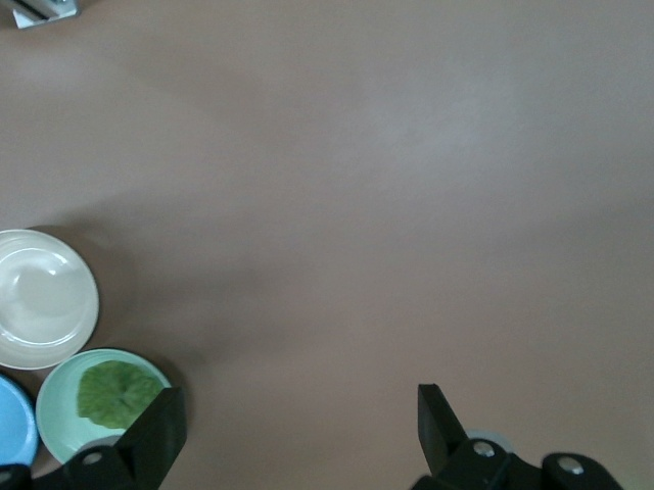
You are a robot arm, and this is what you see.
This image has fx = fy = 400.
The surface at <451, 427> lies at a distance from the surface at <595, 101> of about 24 inches.
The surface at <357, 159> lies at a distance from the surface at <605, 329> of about 18 inches.
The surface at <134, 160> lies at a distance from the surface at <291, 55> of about 10 inches.
